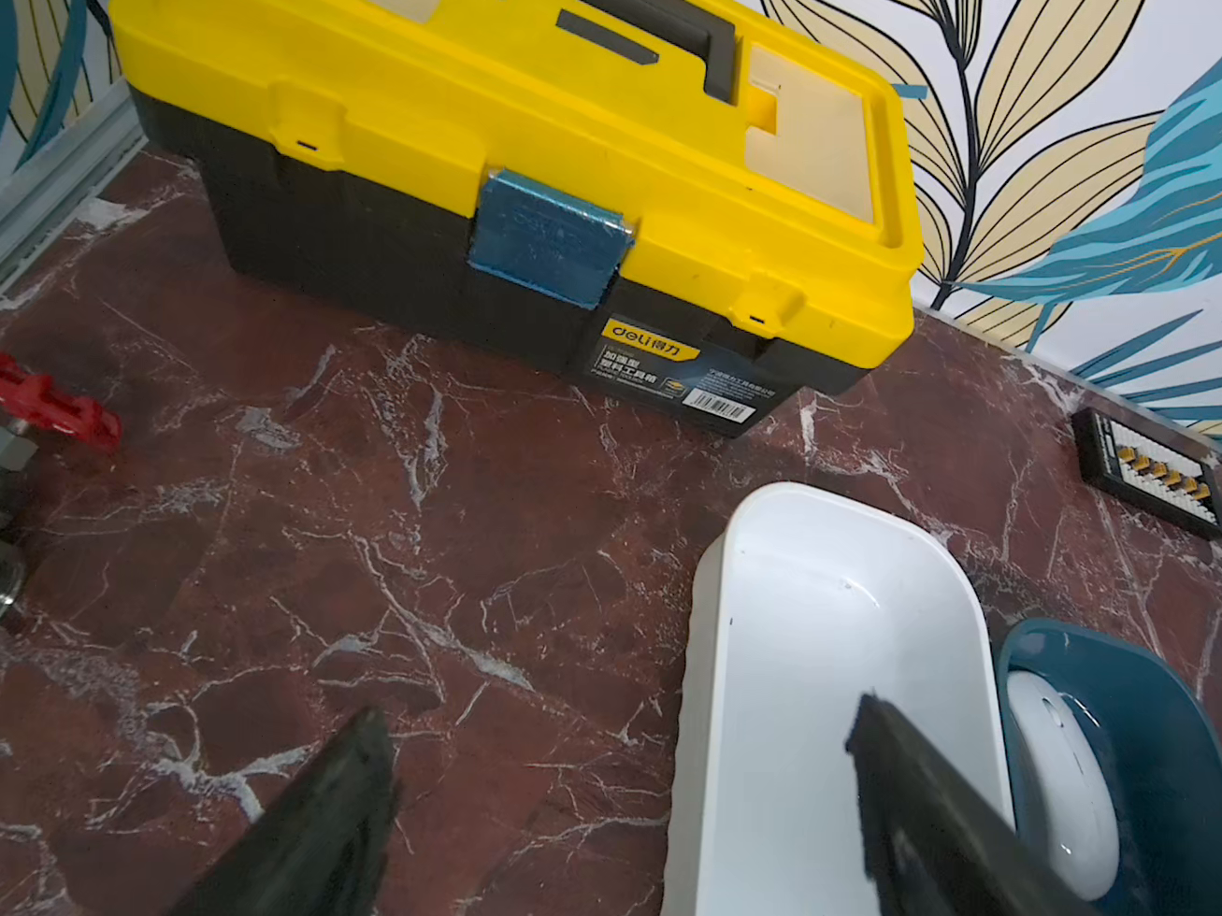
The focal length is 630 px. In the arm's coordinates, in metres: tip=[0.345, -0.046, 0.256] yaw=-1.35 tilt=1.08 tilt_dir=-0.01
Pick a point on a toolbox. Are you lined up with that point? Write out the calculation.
Toolbox: pixel (509, 144)
Going straight down, the gripper lands at: (415, 776)
Error right in the picture ~ -0.018 m, after correcting for the viewing angle (in raw pixels, the point is right of the landing spot)
Error up in the picture ~ 0.201 m
Picture right, in the arm's axes = (cos(yaw), sin(yaw)) = (cos(-1.35), sin(-1.35)) = (0.219, -0.976)
Picture up, in the arm's axes = (-sin(yaw), cos(yaw)) = (0.976, 0.219)
Move = error right * picture right + error up * picture up = -0.018 * (0.219, -0.976) + 0.201 * (0.976, 0.219) = (0.192, 0.062) m
Goal = tip + move = (0.345, -0.046) + (0.192, 0.062) = (0.537, 0.016) m
Distance to move = sqrt(0.192**2 + 0.062**2) = 0.202 m
Lined up (within 0.02 m)? 0.202 >= 0.02, so no
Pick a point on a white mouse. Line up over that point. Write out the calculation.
White mouse: pixel (1076, 798)
Going straight down, the gripper lands at: (415, 776)
Error right in the picture ~ 0.367 m
Error up in the picture ~ -0.010 m
Picture right, in the arm's axes = (cos(yaw), sin(yaw)) = (cos(-1.35), sin(-1.35)) = (0.219, -0.976)
Picture up, in the arm's axes = (-sin(yaw), cos(yaw)) = (0.976, 0.219)
Move = error right * picture right + error up * picture up = 0.367 * (0.219, -0.976) + (-0.010) * (0.976, 0.219) = (0.071, -0.360) m
Goal = tip + move = (0.345, -0.046) + (0.071, -0.360) = (0.416, -0.406) m
Distance to move = sqrt(0.071**2 + (-0.360)**2) = 0.367 m
Lined up before the move (within 0.02 m)? 0.367 >= 0.02, so no
